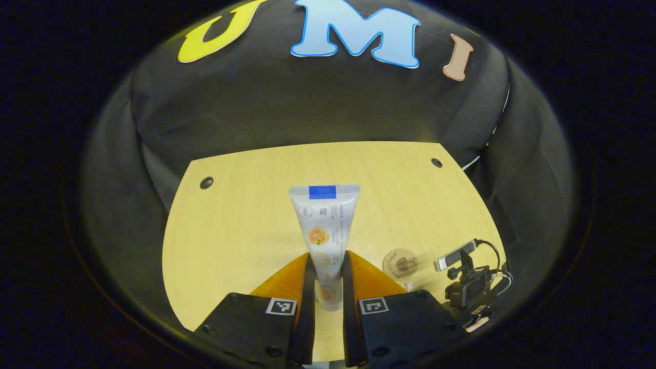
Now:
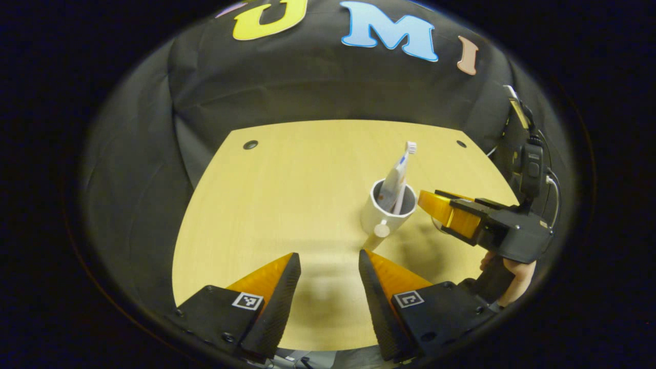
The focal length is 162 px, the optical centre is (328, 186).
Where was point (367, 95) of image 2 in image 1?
[327, 115]
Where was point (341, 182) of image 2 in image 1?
[289, 232]
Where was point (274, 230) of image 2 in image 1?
[234, 280]
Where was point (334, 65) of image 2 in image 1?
[286, 82]
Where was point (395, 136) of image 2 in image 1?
[359, 162]
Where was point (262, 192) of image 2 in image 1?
[220, 242]
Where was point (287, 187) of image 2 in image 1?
[240, 238]
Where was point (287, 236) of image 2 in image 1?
[245, 286]
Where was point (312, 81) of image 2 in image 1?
[263, 104]
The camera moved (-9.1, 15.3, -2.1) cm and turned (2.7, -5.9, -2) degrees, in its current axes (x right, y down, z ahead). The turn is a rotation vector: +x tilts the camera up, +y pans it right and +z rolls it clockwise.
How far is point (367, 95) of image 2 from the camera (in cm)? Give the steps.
Same point in image 1: (327, 115)
Lens distortion: too large to triangulate
Depth by eye ≈ 52.3 cm
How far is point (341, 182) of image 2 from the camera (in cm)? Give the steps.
Same point in image 1: (289, 232)
Lens distortion: too large to triangulate
Depth by eye ≈ 39.2 cm
